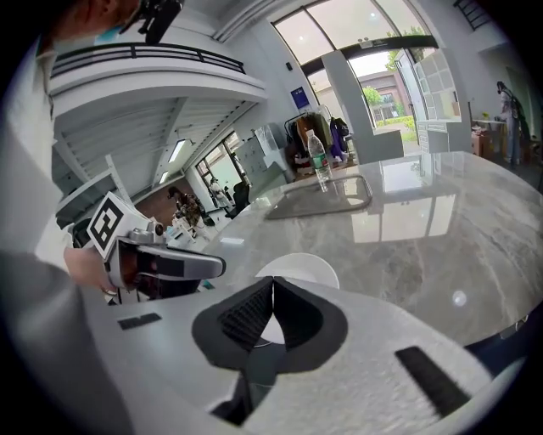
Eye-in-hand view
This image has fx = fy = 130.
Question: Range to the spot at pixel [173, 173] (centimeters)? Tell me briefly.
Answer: About 458 centimetres from the camera.

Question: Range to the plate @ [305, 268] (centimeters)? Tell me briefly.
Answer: About 21 centimetres from the camera.

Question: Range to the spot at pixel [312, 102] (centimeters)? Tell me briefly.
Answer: About 225 centimetres from the camera.

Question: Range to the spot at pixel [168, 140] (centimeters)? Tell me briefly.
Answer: About 219 centimetres from the camera.

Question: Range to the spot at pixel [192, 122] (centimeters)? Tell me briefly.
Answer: About 245 centimetres from the camera.

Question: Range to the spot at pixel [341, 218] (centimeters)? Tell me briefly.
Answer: About 29 centimetres from the camera.

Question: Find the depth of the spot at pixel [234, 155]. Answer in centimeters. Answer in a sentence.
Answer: I'd say 418 centimetres.

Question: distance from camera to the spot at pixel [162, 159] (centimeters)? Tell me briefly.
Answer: Looks like 306 centimetres.

